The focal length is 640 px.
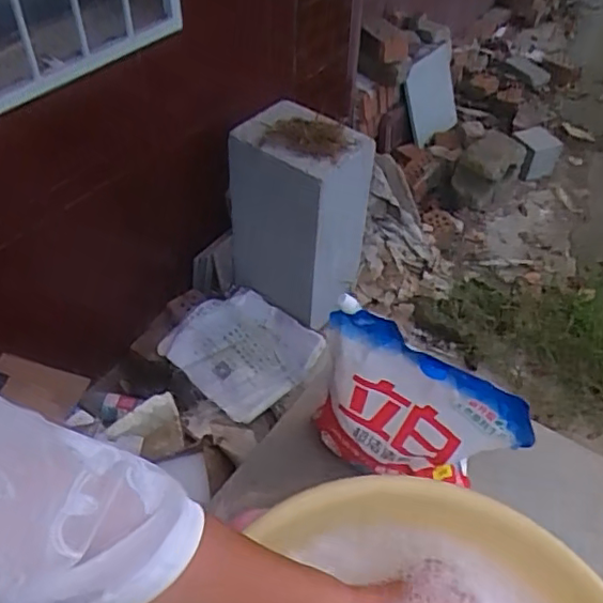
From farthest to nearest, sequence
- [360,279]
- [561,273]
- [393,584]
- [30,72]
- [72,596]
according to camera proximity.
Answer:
[561,273] > [360,279] > [30,72] > [393,584] > [72,596]

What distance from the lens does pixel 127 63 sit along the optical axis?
1362mm

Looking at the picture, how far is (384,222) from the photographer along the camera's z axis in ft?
6.49

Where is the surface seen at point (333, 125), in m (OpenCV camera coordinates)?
(0.072, -0.399, 1.444)

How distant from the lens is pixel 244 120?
1.56m

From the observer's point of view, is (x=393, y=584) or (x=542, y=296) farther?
(x=542, y=296)

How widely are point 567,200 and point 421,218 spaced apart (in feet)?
2.27

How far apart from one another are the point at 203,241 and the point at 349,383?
2.788ft

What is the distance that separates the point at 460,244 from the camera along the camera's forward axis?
2.13m

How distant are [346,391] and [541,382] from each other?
1.02 metres

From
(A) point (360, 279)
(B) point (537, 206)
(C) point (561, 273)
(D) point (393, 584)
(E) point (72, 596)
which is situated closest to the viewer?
(E) point (72, 596)

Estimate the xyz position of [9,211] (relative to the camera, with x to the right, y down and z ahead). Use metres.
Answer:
(-0.737, -0.228, 1.605)

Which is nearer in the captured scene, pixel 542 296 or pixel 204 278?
pixel 204 278

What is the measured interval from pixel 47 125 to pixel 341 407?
0.98 m

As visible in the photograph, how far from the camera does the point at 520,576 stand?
56.0 centimetres

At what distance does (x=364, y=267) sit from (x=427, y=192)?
502mm

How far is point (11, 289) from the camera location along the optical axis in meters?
1.74

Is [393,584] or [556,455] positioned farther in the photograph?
[556,455]

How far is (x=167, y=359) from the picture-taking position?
1.74 metres

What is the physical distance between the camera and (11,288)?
1.74 m

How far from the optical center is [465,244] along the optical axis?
211.7 cm

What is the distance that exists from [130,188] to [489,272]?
1185 mm

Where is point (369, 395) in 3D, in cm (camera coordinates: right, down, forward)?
(11.0, 15.2, 103.3)
